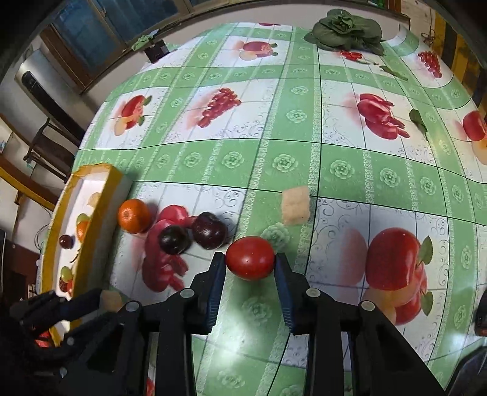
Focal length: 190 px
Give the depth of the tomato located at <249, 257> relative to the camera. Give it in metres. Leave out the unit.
0.111
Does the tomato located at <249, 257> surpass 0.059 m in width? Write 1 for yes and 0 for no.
0
